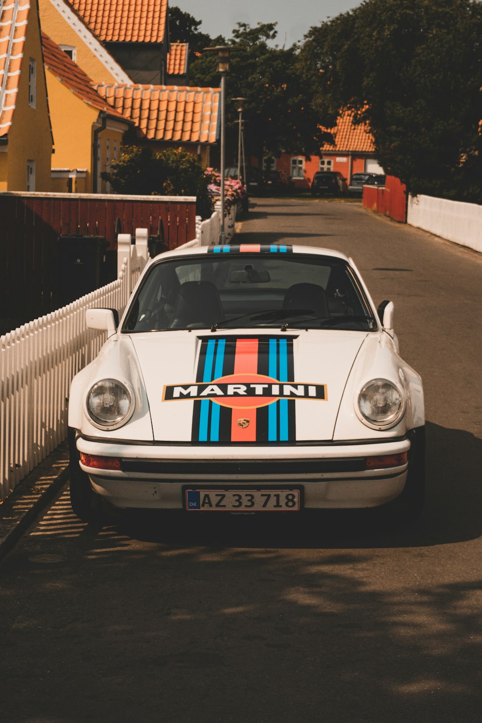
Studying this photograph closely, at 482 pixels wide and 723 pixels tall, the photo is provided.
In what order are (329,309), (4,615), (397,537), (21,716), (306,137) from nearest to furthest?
(21,716), (4,615), (397,537), (329,309), (306,137)

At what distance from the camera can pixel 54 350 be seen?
7.65 meters

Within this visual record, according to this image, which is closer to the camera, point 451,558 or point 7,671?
point 7,671

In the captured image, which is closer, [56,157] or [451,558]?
[451,558]

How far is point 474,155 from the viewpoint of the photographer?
135 ft

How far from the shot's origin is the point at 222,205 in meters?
26.5

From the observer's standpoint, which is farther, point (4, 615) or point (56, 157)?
point (56, 157)

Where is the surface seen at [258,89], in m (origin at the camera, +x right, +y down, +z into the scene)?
(1.35, -20.84, 78.31)

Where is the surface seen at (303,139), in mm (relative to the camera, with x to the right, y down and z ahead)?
(4880, -17256, 79188)

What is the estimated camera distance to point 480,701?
370 centimetres

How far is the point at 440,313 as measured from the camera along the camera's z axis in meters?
16.8

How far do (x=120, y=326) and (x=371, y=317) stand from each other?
163 cm

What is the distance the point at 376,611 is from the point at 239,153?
5460 cm

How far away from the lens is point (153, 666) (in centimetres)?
403

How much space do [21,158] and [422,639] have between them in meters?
21.1

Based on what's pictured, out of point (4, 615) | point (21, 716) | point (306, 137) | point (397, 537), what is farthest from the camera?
point (306, 137)

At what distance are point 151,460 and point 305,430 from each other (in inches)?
31.9

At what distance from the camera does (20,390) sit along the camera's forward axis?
6703mm

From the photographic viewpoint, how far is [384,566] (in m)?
5.23

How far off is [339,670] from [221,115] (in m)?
26.7

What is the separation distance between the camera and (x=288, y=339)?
20.1 ft

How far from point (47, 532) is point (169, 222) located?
1401cm

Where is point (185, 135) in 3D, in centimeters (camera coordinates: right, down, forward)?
(-198, -805, 3638)
